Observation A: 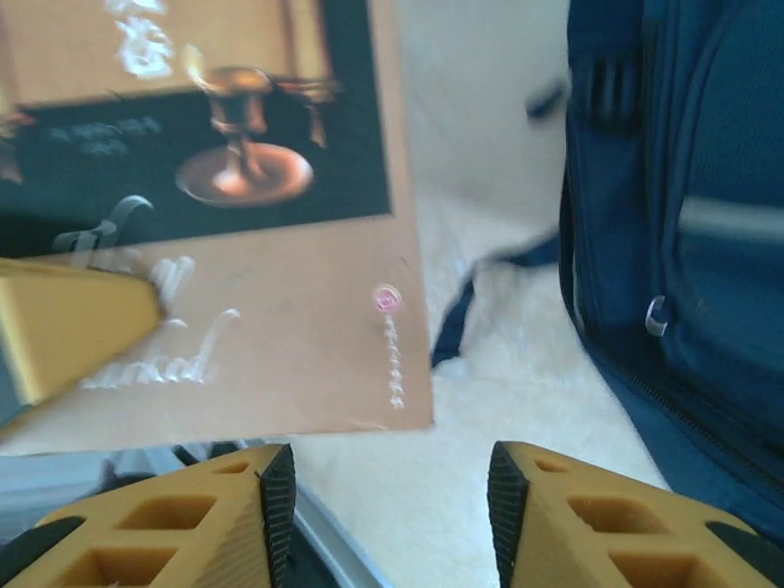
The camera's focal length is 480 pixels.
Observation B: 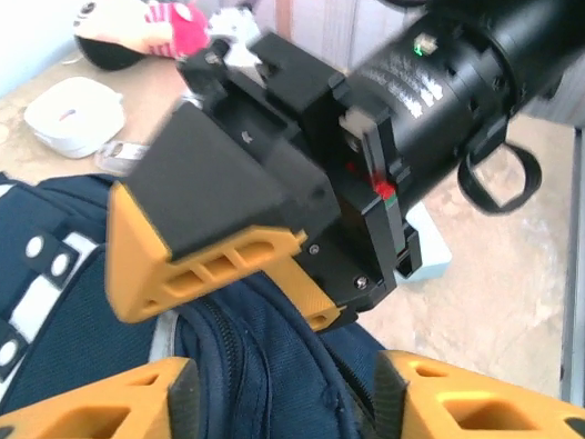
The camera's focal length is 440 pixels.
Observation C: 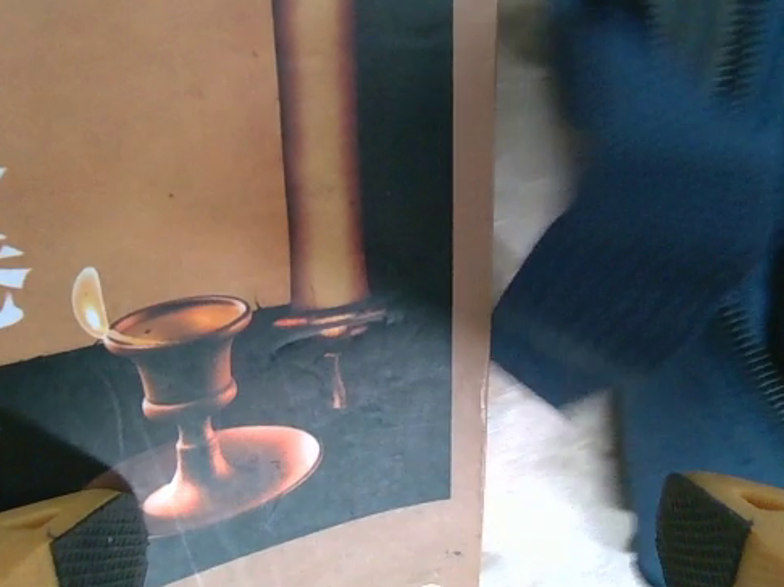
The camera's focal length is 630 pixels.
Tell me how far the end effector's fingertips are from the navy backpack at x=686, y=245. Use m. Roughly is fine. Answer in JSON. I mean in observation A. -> {"value_m": 0.16}
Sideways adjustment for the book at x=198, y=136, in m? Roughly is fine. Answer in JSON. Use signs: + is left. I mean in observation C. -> {"left_m": 0.03}
